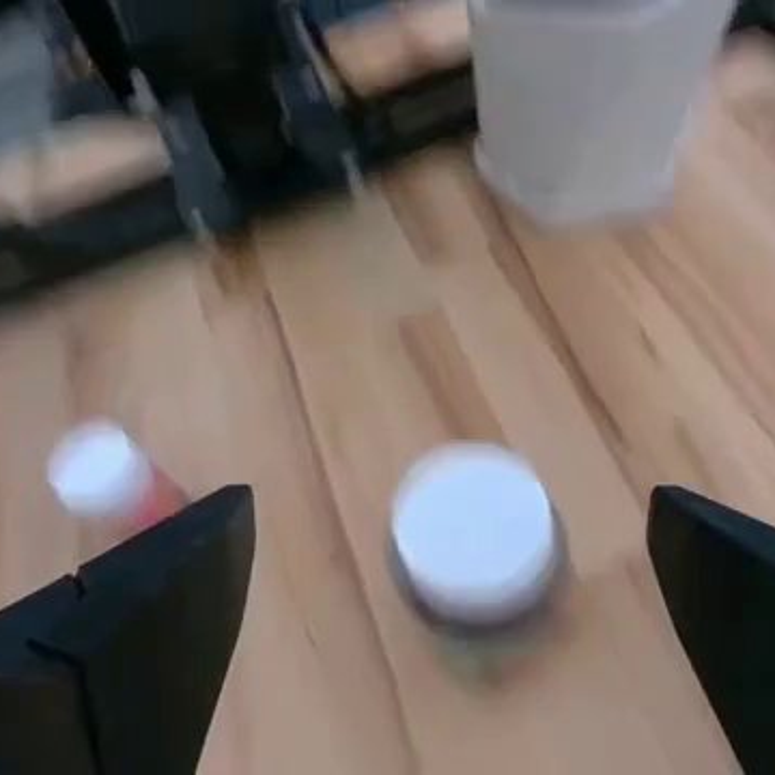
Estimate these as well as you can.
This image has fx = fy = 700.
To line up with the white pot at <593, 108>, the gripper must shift right.
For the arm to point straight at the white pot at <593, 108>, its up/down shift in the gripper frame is 68 millimeters up.
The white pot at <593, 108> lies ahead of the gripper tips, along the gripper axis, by 281 millimeters.
